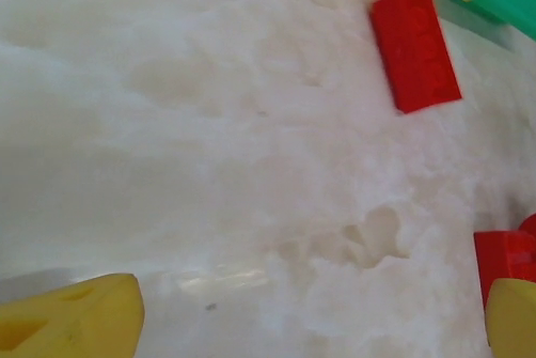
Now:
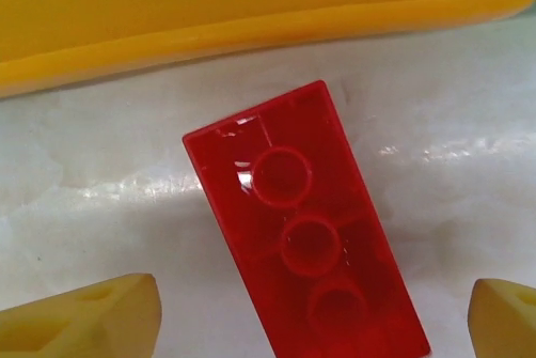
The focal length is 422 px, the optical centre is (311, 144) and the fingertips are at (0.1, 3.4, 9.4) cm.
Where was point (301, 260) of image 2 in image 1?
[427, 51]
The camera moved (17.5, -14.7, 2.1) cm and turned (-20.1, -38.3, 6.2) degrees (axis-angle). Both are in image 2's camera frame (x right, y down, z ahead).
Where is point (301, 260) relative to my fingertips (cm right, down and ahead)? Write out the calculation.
Same point in image 1: (427, 51)
Lens distortion: small
With the camera's turn undone = (427, 51) rotated by (20.1, 38.3, -6.2) degrees = (956, -329)
Disparity in x = 956 - 301 = 655 px
Pixels from centre = 956 - 311 = 645 px
Depth = (focal length × move right - pixels from centre × move ahead) / disparity = (422 × 17.5 - 645 × 2.1) / 655 = (7385 - 1354.5) / 655 = 6030.5 / 655 = 9.2 cm
Right of the camera = (x - centre x) × depth / focal length = (301 - 311) × 9.2 / 422 = -0.2 cm
Down from the camera = (y - centre y) × depth / focal length = (260 - 144) × 9.2 / 422 = 2.5 cm
From the fingertips = (right, down, depth) - fingertips = (-0.2, 2.5, 9.2) - (0.1, 3.4, 9.4) = (-0.3, -0.9, -0.2) cm
Would closing now pinch that exact spot? yes
